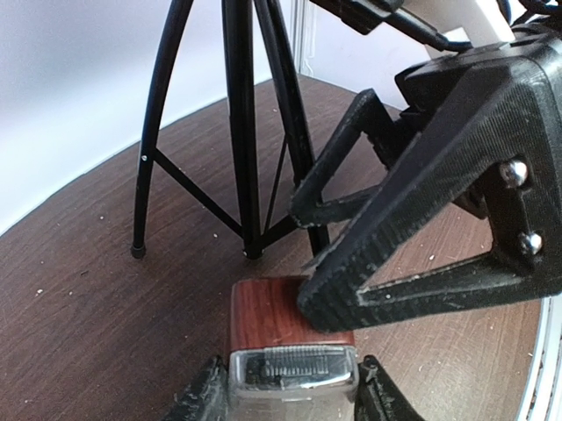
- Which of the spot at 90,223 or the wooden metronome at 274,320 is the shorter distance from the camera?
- The wooden metronome at 274,320.
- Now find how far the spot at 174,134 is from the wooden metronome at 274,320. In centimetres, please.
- Approximately 51.2 cm.
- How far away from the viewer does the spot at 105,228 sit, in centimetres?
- Approximately 35.5 cm.
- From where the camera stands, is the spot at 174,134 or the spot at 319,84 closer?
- The spot at 174,134.
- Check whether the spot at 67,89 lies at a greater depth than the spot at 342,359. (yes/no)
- Yes.
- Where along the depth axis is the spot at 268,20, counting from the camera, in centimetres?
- Approximately 12.7 cm.
